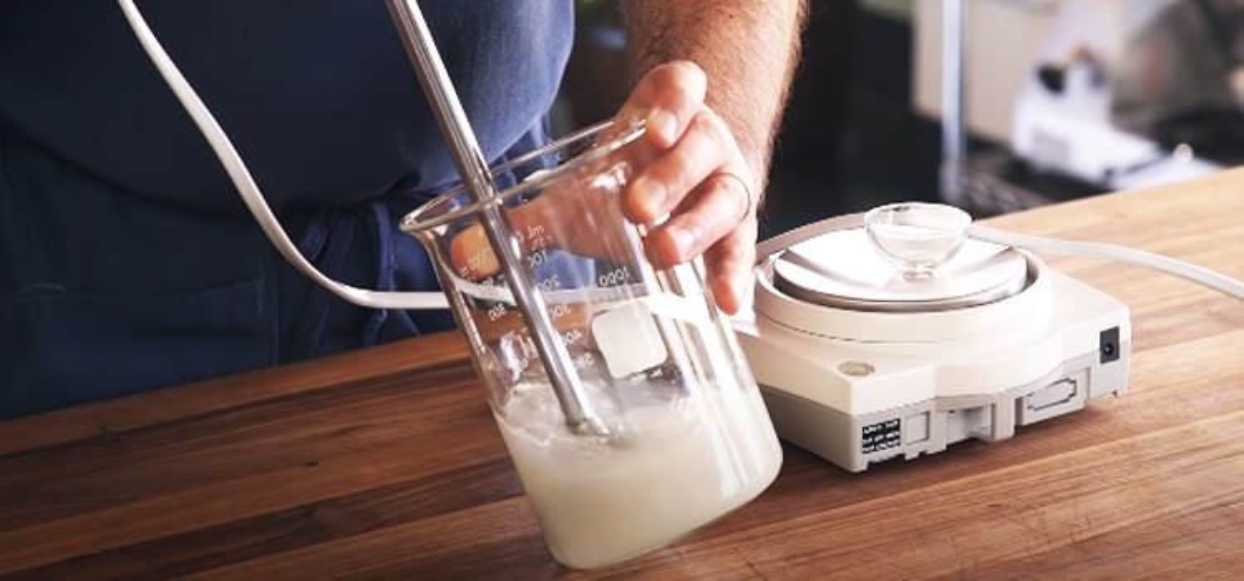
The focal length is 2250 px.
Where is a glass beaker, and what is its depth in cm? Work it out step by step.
Pixel: (611, 352)
Opposite edges: (511, 163), (684, 535)
Size in pixels = √((684 − 511)² + (535 − 163)²) = 410 px
Real size ≈ 17.8 cm
Depth = focal length × real size / size in pixels = 2250 × 17.8 / 410 = 97.7 cm
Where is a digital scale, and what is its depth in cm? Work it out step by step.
Pixel: (919, 344)
Opposite edges: (740, 341), (1128, 351)
Size in pixels = √((1128 − 740)² + (351 − 341)²) = 388 px
Real size ≈ 19.1 cm
Depth = focal length × real size / size in pixels = 2250 × 19.1 / 388 = 110.8 cm
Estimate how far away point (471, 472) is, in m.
1.125
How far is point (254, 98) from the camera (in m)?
1.303
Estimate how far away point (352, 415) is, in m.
1.218
